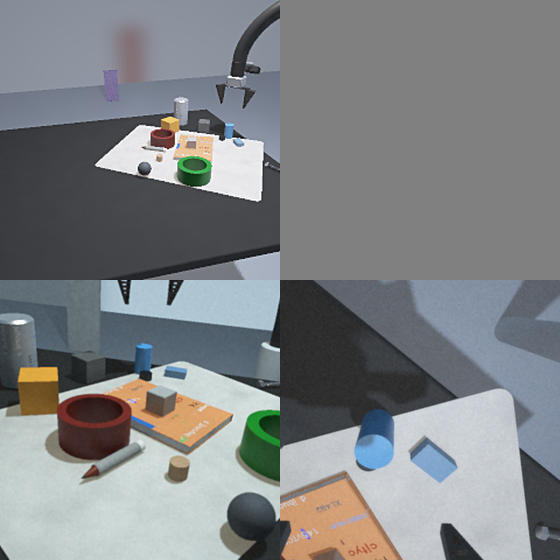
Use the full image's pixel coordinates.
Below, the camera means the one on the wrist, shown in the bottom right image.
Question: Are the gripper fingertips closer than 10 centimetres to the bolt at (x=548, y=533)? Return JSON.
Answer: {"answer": false}

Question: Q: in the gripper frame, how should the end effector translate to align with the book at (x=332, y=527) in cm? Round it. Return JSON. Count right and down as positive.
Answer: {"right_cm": -6, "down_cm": 13}

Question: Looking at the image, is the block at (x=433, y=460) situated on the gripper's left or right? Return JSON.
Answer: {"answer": "right"}

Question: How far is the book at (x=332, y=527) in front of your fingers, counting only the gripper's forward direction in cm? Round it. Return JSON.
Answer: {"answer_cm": 13}

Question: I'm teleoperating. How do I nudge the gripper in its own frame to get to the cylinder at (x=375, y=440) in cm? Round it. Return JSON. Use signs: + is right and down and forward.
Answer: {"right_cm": 0, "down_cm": -1, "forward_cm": 8}

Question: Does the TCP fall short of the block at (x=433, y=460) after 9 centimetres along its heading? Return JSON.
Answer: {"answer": true}

